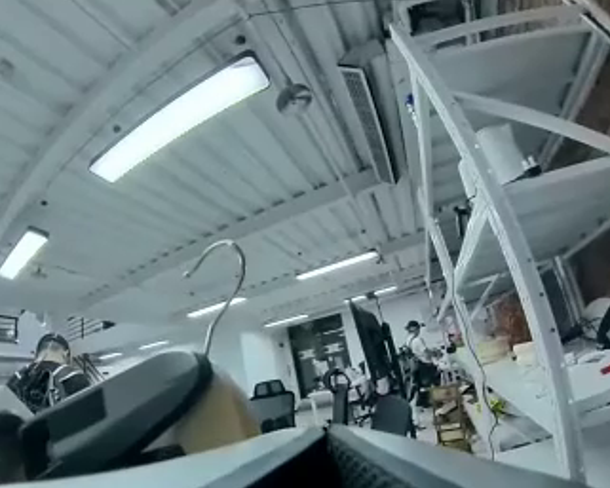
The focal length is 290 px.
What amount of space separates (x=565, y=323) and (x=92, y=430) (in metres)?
1.808

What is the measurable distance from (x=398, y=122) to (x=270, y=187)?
4.447ft

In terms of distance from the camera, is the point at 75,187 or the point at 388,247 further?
the point at 388,247

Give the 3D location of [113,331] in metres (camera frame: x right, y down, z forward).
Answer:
(-3.268, 1.371, 4.260)

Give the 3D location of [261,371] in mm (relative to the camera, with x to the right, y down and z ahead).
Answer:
(-673, 1874, 3986)

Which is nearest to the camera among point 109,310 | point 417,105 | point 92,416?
point 92,416

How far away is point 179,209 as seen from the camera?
282.1 centimetres

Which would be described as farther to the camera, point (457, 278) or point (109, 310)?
point (109, 310)

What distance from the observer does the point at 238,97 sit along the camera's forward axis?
4.635 feet

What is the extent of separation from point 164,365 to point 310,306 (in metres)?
4.153

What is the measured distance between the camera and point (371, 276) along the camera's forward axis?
4.131 meters

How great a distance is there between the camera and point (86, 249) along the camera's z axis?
3.012m

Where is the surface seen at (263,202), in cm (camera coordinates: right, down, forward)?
(-43.4, -43.8, 301.0)

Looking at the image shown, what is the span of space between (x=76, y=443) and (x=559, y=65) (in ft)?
4.096

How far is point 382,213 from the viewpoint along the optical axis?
3589 mm

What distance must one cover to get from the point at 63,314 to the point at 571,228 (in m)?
5.866

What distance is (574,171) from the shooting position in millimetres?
445

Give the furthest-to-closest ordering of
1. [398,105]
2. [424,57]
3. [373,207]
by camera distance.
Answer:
1. [373,207]
2. [398,105]
3. [424,57]

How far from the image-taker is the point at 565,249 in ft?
3.445

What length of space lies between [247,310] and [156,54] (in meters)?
3.621

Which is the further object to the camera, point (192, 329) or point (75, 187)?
point (192, 329)

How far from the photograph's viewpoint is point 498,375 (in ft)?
2.814

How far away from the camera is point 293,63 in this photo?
168.0cm
